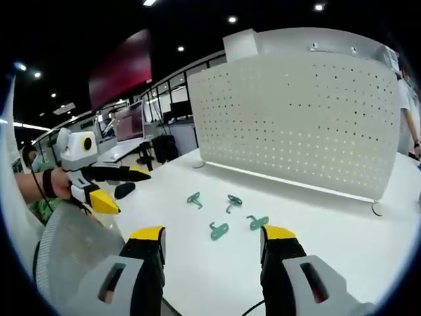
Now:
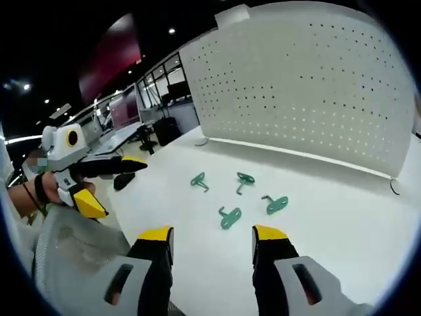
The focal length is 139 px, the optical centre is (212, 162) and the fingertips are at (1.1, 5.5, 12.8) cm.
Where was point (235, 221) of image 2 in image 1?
[223, 234]
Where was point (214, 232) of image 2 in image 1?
[204, 243]
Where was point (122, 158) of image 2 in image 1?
[129, 168]
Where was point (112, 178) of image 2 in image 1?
[116, 186]
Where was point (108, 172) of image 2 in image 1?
[115, 179]
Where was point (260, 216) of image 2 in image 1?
[245, 231]
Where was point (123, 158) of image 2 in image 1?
[131, 169]
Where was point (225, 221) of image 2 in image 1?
[214, 233]
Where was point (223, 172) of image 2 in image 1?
[216, 194]
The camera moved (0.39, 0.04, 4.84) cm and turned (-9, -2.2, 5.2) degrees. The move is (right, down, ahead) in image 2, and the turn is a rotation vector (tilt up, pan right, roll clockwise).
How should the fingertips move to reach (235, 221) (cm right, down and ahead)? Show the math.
In image 1: (223, 234)
Lens distortion: too large to triangulate
Estimated depth ≈ 22.0 cm
Right of the camera ≈ 3.8 cm
Down from the camera ≈ 10.0 cm
From the fingertips = (right, down, depth) - fingertips = (3.8, 10.0, 22.0) - (1.1, 5.5, 12.8) = (2.7, 4.5, 9.2) cm
Would the fingertips close on that exact spot? no
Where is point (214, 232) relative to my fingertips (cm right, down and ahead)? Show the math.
In image 1: (204, 243)
Lens distortion: too large to triangulate
Estimated depth ≈ 21.5 cm
Right of the camera ≈ 0.2 cm
Down from the camera ≈ 11.8 cm
From the fingertips = (right, down, depth) - fingertips = (0.2, 11.8, 21.5) - (1.1, 5.5, 12.8) = (-0.9, 6.3, 8.7) cm
Would the fingertips close on that exact spot? no
